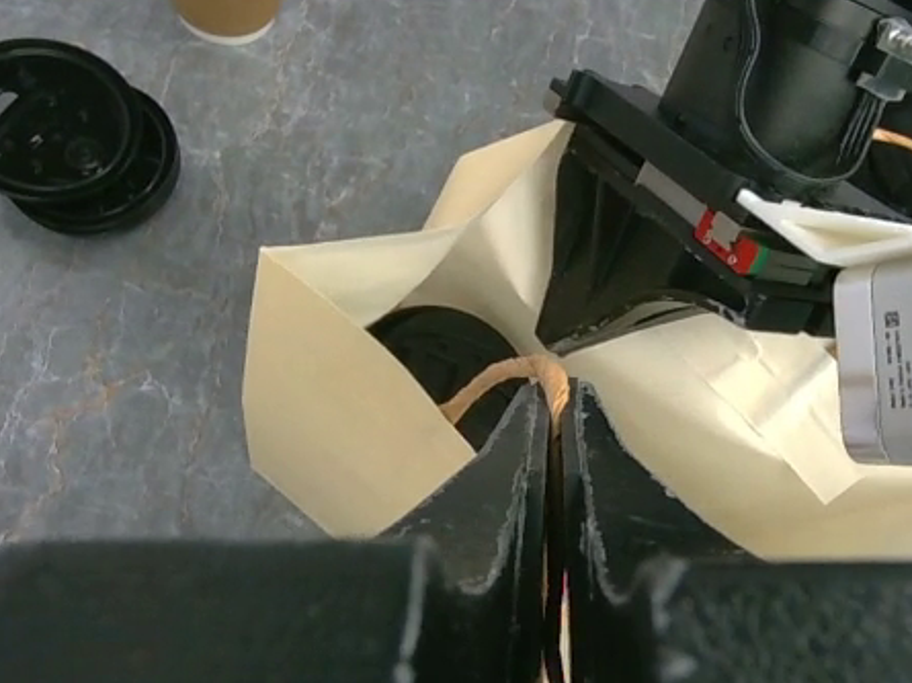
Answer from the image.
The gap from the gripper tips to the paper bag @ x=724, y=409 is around one hundred fifty-seven millimetres.
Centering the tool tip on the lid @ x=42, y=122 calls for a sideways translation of two hundred seventy-seven millimetres to the left.
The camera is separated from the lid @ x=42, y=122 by four hundred twenty-four millimetres.
